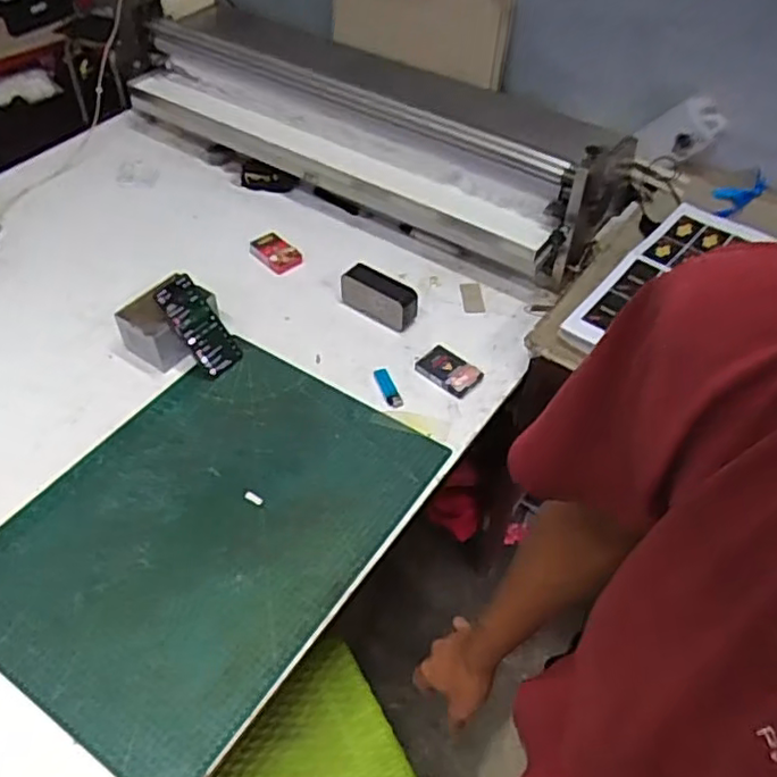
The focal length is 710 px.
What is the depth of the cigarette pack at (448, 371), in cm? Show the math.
Edge pixels: (424, 355), (474, 387)
True span ~ 10.0 cm
Apparent span = sqrt((474 - 424)**2 + (387 - 355)**2) = 59 px
Depth = focal length * true span / apparent span = 710 * 10.0 / 59 = 120.3 cm
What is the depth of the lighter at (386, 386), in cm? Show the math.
Edge pixels: (378, 369), (398, 408)
True span ~ 7.3 cm
Apparent span = sqrt((398 - 378)**2 + (408 - 369)**2) = 44 px
Depth = focal length * true span / apparent span = 710 * 7.3 / 44 = 117.8 cm
